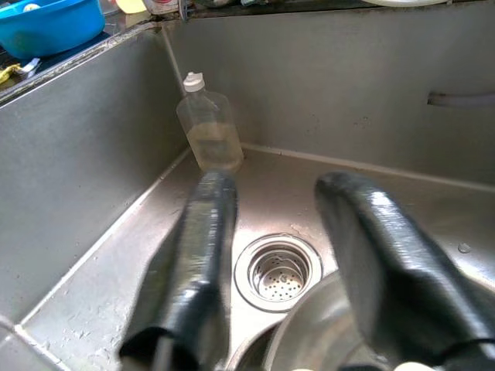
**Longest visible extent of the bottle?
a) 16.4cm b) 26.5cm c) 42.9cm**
a

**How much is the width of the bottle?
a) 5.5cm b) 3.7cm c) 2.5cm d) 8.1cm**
d

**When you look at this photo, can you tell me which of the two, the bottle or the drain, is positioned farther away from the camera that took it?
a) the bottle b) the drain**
a

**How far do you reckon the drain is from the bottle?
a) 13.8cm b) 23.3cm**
b

